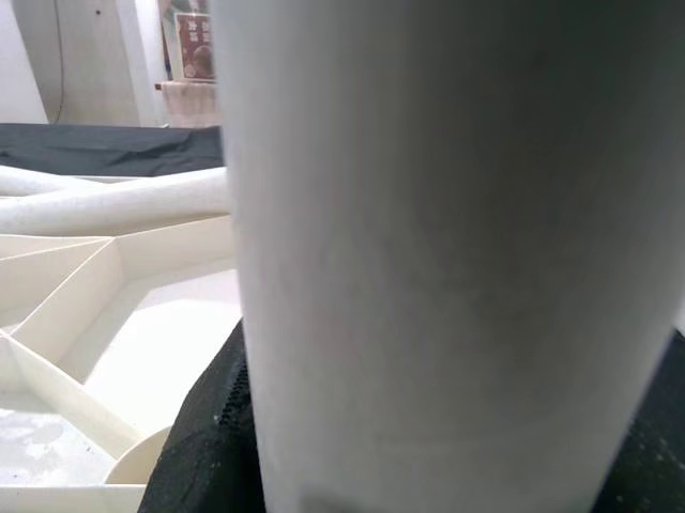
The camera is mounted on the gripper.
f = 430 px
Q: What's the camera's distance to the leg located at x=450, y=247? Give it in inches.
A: 1.7 in
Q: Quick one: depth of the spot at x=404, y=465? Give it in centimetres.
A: 5.5 cm
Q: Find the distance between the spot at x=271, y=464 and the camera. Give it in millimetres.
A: 62 mm
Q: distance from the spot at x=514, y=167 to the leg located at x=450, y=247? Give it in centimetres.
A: 1.0 cm
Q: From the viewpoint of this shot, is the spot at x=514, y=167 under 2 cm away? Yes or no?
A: no
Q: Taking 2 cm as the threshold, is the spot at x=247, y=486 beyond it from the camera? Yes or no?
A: yes
